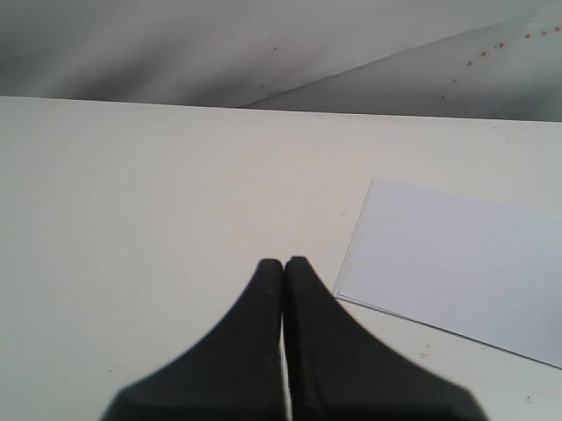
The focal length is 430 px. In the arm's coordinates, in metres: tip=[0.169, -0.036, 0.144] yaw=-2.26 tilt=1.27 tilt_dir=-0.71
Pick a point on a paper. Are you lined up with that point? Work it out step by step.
Paper: at (457, 264)
Going straight down, the gripper lands: below the image
Gap right in the image: about 0.185 m
Gap up in the image: about 0.214 m
Image right, in the arm's axes = (cos(yaw), sin(yaw)) = (cos(-2.26), sin(-2.26)) = (-0.636, -0.772)
Image up, in the arm's axes = (-sin(yaw), cos(yaw)) = (0.772, -0.636)
Move = gap right * image right + gap up * image up = 0.185 * (-0.636, -0.772) + 0.214 * (0.772, -0.636) = (0.048, -0.279) m
Target = tip + move = (0.169, -0.036) + (0.048, -0.279) = (0.217, -0.315) m
Distance to move = sqrt(0.048^2 + (-0.279)^2) = 0.283 m
Lined up (within 0.02 m)? 0.283 >= 0.02, so no
